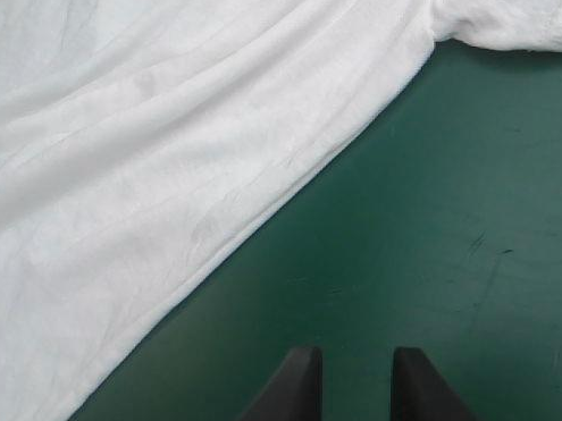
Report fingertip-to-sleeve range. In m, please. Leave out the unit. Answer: 0.199
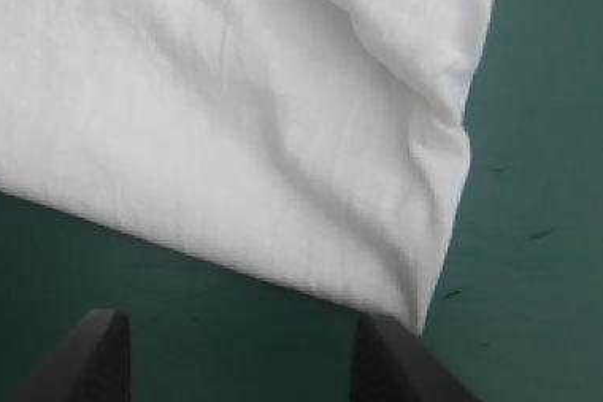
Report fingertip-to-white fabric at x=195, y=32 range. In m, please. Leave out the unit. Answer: 0.146
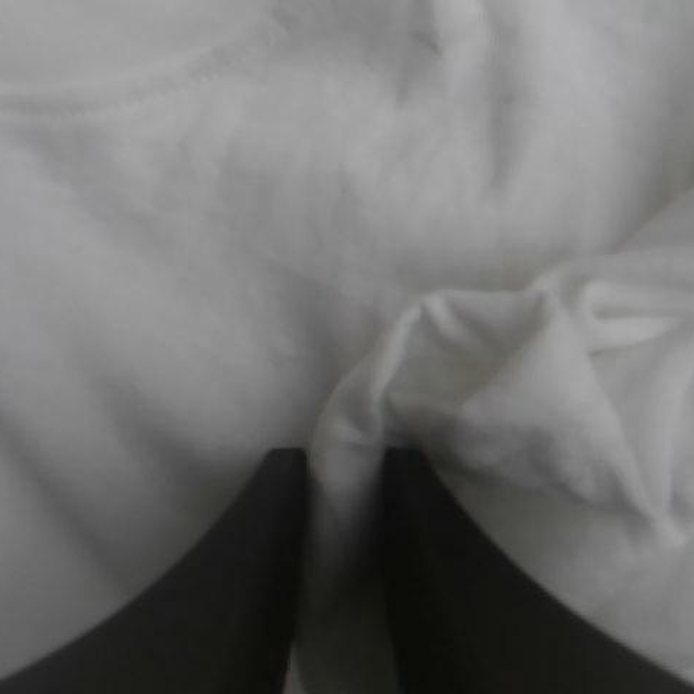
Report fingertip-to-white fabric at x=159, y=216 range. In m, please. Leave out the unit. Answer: 0.062
